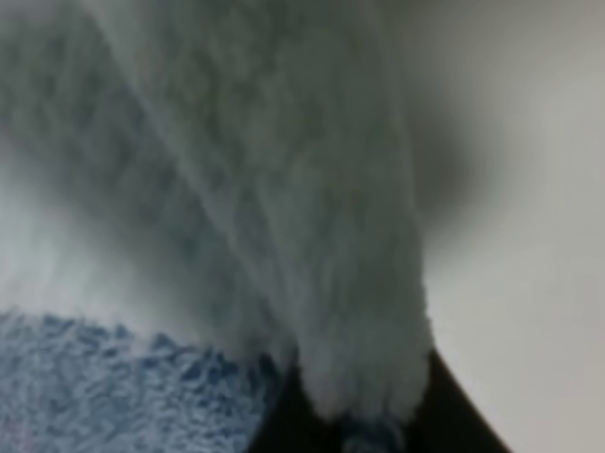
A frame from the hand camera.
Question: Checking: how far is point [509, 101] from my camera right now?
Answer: Looks like 0.182 m.

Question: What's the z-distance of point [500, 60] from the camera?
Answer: About 0.179 m from the camera.

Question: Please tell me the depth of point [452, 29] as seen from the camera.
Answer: About 0.177 m.

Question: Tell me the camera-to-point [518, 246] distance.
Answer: The camera is 0.193 m from point [518, 246].

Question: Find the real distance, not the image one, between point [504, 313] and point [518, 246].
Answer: roughly 0.016 m

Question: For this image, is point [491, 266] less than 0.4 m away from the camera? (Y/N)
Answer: Y

